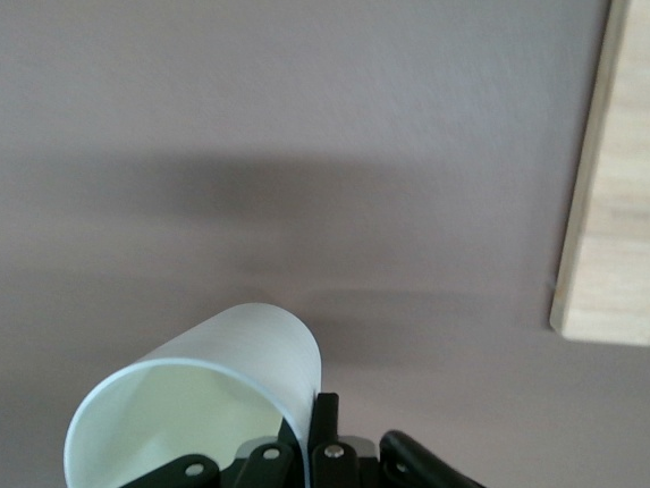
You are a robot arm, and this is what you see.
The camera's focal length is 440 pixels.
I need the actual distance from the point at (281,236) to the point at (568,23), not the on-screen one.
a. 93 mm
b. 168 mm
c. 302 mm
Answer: b.
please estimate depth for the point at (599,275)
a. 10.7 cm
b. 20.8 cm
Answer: b.
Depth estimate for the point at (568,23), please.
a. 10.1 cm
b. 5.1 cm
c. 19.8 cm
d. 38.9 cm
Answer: c.
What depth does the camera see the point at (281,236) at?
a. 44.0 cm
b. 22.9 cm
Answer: b.
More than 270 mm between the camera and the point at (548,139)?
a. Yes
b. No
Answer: b.
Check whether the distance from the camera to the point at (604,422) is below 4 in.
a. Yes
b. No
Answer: b.
